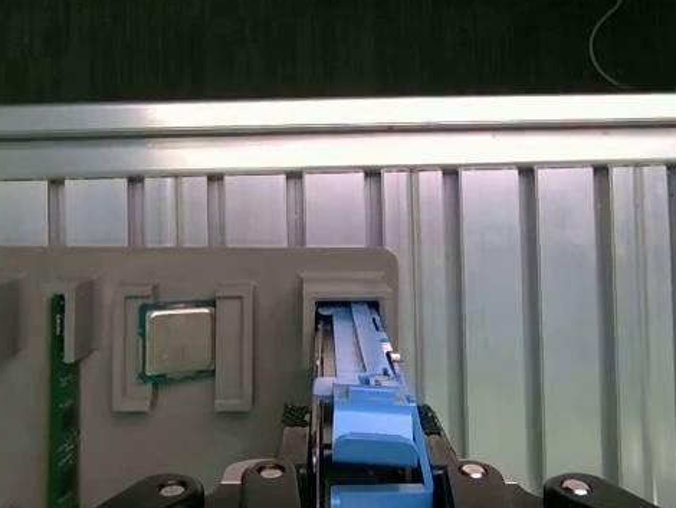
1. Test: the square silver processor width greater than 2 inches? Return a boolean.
False
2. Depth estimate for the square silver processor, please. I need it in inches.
10.4
